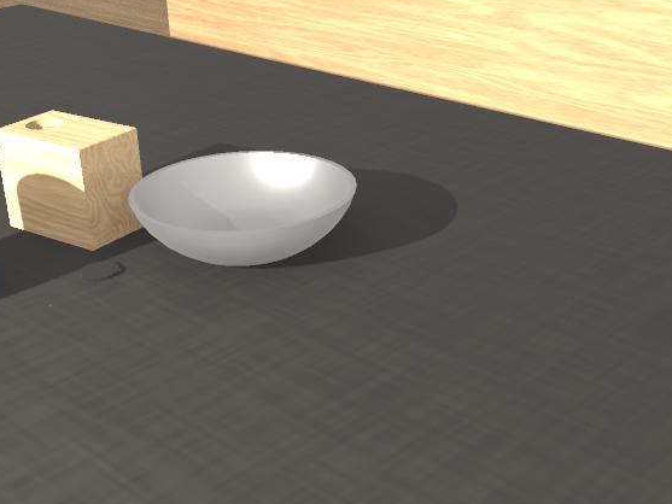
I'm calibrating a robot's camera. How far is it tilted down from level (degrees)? 24
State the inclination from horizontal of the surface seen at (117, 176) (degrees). 90
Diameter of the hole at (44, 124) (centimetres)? 2.0
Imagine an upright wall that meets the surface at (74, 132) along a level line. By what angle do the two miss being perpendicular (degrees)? 0
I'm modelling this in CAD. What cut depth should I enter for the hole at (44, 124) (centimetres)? 0.5
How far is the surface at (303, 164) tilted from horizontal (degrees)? 67
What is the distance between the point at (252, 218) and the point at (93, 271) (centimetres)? 9.5
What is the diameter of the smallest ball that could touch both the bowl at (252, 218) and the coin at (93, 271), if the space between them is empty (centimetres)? 2.3
